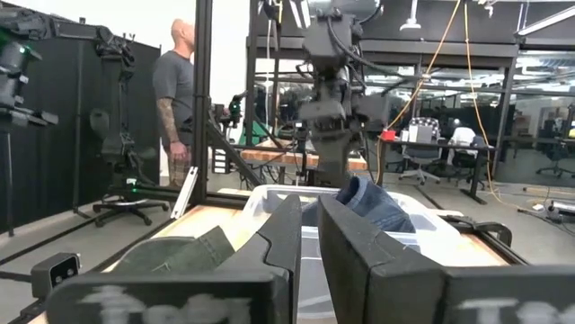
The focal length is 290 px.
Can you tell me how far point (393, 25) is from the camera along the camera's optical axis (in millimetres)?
3934

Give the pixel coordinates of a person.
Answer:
(180, 99)

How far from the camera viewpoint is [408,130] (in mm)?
3978

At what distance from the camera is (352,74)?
17.37 inches

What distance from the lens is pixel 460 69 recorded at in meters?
4.067

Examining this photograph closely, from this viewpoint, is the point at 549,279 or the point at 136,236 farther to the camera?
the point at 136,236

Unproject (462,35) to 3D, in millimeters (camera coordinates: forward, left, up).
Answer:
(3819, -2324, 1662)

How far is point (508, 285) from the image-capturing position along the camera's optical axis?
1.36 inches

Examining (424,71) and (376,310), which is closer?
(376,310)

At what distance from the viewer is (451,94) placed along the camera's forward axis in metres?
4.166

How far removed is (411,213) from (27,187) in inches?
114.24

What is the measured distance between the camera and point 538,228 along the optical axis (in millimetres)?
3169

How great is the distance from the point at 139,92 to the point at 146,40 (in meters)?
0.650

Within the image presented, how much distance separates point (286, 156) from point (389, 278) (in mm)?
1674

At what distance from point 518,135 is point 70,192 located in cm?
562.0

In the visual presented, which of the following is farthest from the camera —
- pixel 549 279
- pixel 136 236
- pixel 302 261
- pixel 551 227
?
pixel 551 227

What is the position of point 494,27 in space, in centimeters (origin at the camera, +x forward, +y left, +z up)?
(369.6, -266.7, 171.4)

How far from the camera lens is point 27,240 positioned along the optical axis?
2188 millimetres
